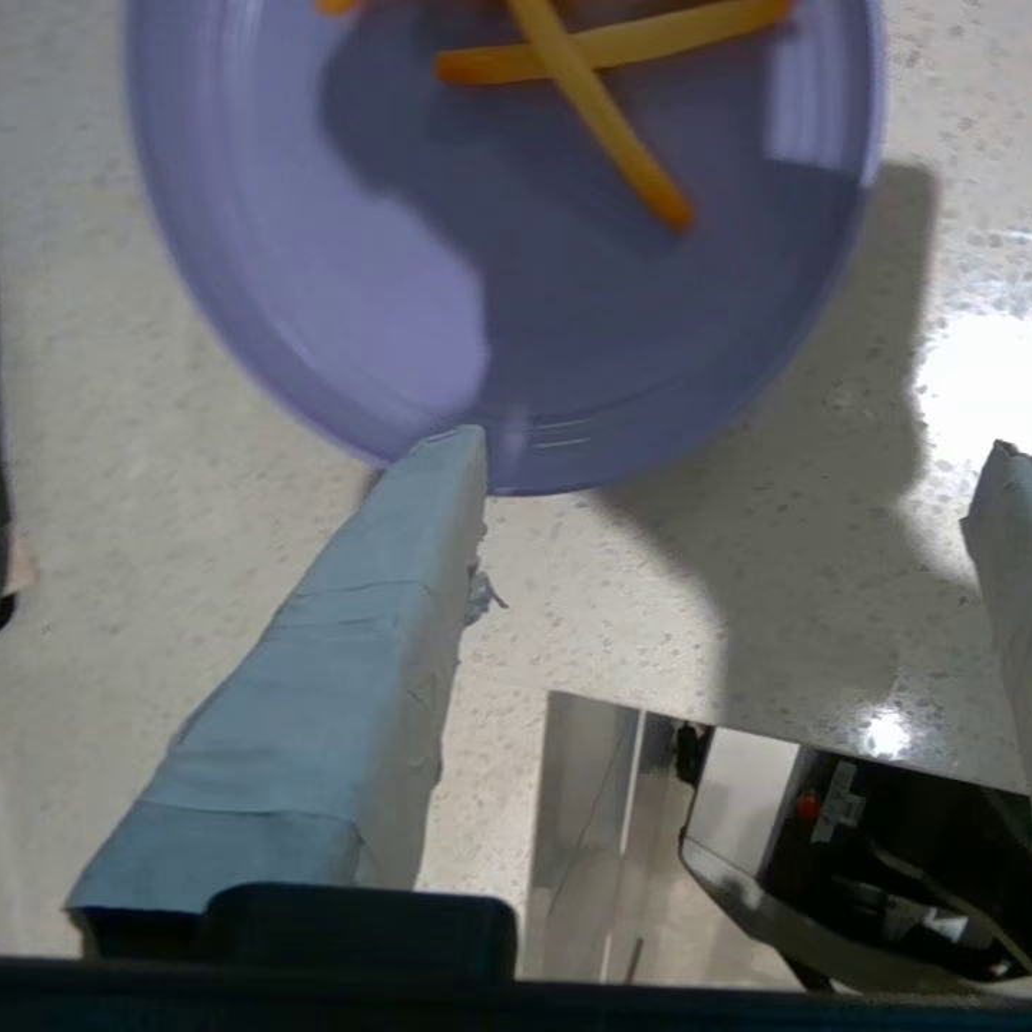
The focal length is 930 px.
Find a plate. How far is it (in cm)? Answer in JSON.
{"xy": [407, 287], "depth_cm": 26.2}
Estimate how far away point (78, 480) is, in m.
0.304
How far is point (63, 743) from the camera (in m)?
0.346
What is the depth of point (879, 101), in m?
0.212
